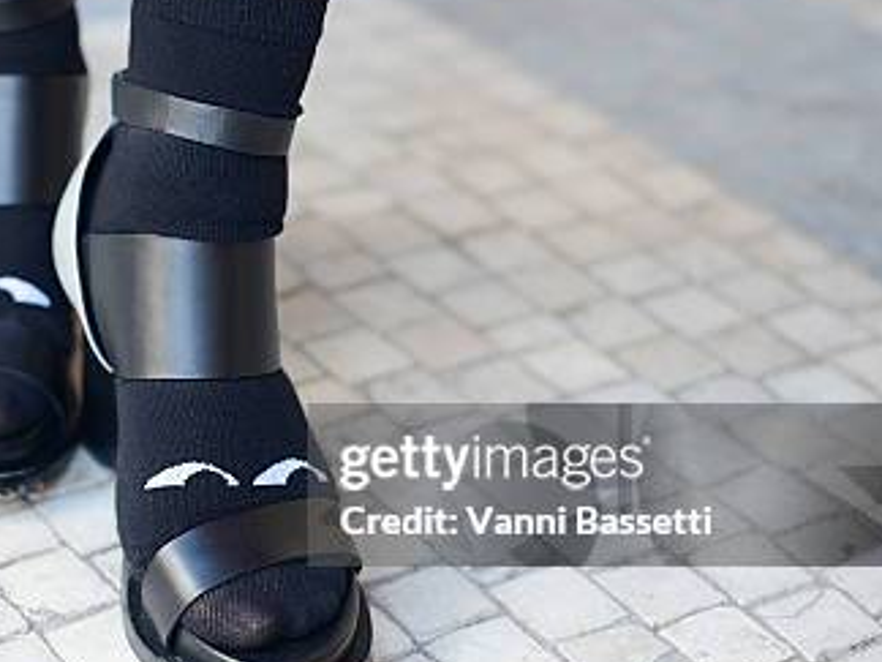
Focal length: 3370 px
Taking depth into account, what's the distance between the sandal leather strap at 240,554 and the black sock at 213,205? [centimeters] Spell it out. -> Fourteen centimetres.
